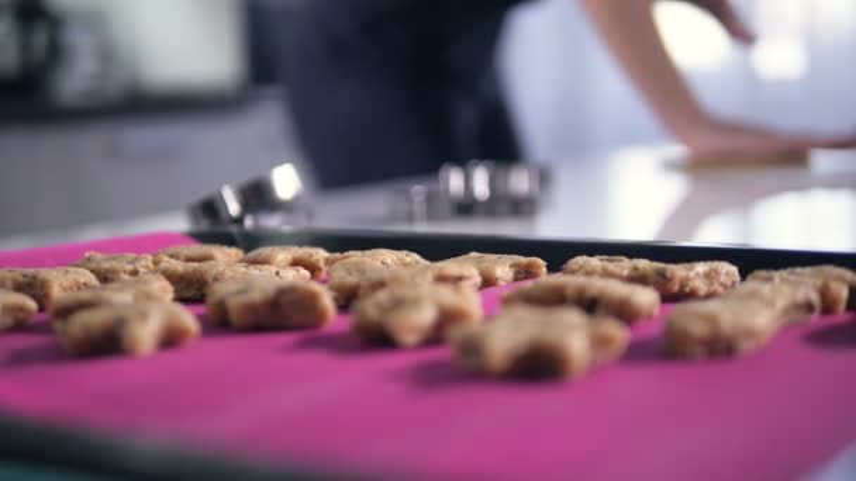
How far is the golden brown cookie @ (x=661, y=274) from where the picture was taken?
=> 26.4 in
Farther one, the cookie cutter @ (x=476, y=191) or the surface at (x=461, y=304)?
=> the cookie cutter @ (x=476, y=191)
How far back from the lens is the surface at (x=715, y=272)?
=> 26.9 in
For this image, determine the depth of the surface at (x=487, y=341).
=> 22.3 in
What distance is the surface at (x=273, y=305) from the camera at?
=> 25.0 in
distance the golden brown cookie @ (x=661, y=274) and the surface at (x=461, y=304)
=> 3.9 in
